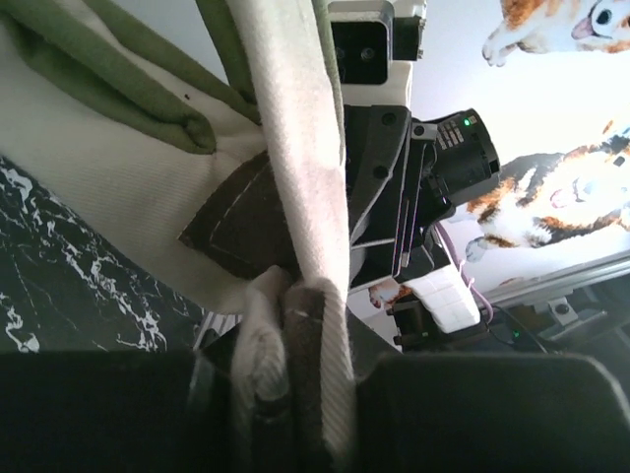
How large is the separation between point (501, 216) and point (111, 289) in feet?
2.37

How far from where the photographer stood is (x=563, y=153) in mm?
715

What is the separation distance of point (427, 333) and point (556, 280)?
459 millimetres

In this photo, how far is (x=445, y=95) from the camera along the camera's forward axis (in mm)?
682

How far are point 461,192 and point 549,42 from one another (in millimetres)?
514

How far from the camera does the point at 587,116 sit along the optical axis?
0.68 meters

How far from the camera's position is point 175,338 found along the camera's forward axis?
0.63m

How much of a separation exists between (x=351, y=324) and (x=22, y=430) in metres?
0.07

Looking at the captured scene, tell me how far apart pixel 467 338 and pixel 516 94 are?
0.45m

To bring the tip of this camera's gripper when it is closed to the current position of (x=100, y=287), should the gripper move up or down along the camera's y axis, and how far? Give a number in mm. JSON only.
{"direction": "down", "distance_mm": 46}

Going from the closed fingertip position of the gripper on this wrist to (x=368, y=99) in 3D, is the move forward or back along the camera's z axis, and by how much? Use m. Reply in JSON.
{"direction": "forward", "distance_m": 0.091}

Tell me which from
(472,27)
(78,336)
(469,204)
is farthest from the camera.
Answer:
(469,204)

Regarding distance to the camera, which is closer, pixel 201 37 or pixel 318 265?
pixel 318 265

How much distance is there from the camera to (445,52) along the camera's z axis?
25.60 inches

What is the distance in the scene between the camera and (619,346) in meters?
0.68

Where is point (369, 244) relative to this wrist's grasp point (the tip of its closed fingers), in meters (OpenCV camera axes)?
(0.036, -0.016, 0.068)

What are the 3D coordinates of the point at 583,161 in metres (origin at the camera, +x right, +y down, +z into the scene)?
(0.520, -0.149, 0.719)

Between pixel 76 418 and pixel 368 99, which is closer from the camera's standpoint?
pixel 76 418

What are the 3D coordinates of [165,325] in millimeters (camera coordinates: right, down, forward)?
(-228, 138, 620)

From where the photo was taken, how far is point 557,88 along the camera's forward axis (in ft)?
2.18

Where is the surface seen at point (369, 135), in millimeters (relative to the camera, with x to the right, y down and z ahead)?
(35, -59, 217)

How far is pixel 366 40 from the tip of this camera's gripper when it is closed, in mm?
156

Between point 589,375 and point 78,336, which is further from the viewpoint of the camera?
point 78,336

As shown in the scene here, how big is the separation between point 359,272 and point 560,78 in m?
0.67

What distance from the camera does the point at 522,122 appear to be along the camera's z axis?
27.39 inches

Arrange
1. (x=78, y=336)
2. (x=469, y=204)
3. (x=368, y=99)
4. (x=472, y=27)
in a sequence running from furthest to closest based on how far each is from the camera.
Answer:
(x=469, y=204)
(x=472, y=27)
(x=78, y=336)
(x=368, y=99)

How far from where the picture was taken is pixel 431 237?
0.36 m
